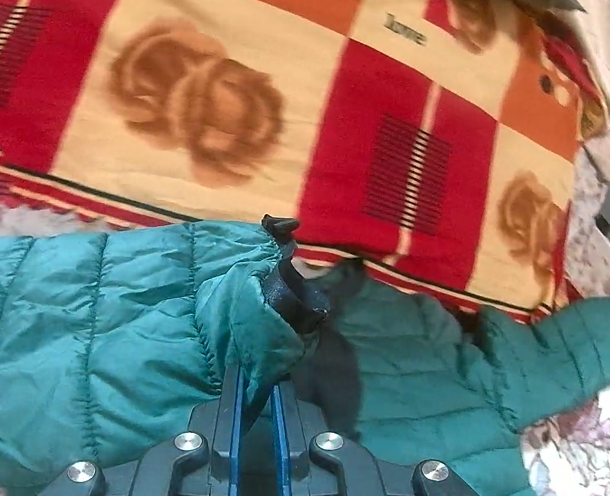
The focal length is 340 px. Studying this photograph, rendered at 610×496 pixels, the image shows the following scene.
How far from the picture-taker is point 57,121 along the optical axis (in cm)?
28.5

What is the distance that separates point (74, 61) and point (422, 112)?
420mm

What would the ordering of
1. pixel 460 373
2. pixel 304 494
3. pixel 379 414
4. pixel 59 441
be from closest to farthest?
pixel 304 494 < pixel 59 441 < pixel 379 414 < pixel 460 373

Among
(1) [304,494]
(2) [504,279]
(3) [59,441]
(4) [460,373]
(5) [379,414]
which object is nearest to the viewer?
(1) [304,494]

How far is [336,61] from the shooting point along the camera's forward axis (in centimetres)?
36.4

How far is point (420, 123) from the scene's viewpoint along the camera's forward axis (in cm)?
41.4

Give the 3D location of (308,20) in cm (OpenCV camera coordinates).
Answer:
(1.4, -26.6, 34.0)

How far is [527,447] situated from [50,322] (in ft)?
1.526

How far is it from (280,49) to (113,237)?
28.4 cm

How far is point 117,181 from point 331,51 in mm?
281

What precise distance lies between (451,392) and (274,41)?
0.413m

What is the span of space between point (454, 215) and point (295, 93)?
0.853 ft

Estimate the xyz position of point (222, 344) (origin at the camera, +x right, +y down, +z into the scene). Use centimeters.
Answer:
(-3.5, 4.1, 14.1)

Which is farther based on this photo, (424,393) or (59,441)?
(424,393)

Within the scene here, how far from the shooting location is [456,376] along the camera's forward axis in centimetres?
32.5

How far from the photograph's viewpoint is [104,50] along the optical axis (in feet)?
0.946

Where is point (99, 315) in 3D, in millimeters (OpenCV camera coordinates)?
(-102, 32, 148)

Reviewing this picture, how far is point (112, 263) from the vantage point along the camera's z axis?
170mm

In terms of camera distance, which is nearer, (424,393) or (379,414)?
(379,414)

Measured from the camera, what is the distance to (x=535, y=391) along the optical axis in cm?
29.3

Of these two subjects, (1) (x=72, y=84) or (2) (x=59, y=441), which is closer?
(2) (x=59, y=441)

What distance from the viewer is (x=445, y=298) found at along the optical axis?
1.490ft

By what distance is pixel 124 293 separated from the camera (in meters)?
0.160
